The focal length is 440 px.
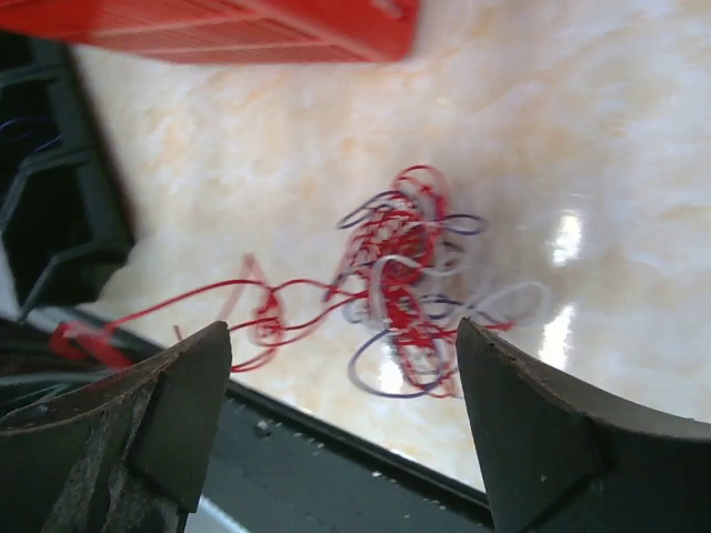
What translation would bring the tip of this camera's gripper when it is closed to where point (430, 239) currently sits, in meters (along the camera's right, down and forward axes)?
(0.050, -0.039, 0.122)

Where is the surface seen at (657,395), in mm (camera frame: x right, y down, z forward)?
(146, 61, 208)

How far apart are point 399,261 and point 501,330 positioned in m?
0.074

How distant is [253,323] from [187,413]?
10.96 inches

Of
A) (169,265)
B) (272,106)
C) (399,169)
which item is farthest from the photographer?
(169,265)

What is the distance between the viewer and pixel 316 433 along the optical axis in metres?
0.346

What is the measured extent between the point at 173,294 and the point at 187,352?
37.2cm

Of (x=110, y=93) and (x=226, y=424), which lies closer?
(x=226, y=424)

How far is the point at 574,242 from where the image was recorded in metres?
0.225

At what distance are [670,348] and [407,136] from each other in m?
0.184

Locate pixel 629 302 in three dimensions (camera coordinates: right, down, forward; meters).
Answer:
(0.135, 0.016, 0.212)

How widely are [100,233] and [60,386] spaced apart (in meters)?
0.317

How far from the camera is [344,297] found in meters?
0.317

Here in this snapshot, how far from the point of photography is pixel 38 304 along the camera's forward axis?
49.4cm

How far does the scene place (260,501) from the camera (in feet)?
1.250

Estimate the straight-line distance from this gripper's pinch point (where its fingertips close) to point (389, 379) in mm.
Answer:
163

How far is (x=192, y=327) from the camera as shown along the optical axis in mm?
435

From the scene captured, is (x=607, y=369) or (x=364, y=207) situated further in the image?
(x=364, y=207)

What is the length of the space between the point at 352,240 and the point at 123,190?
32.9 cm

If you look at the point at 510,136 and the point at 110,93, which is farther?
the point at 110,93

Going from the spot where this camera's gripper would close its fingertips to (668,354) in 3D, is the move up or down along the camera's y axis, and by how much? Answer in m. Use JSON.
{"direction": "down", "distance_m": 0.020}

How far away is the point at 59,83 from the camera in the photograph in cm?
50.1

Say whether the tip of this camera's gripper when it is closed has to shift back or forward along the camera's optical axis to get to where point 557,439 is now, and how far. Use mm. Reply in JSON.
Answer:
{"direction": "back", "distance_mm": 71}

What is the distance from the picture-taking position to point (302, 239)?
337mm

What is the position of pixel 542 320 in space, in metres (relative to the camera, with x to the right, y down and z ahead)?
(0.102, 0.027, 0.237)

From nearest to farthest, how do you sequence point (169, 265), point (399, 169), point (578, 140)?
point (578, 140), point (399, 169), point (169, 265)

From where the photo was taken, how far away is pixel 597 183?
0.711 ft
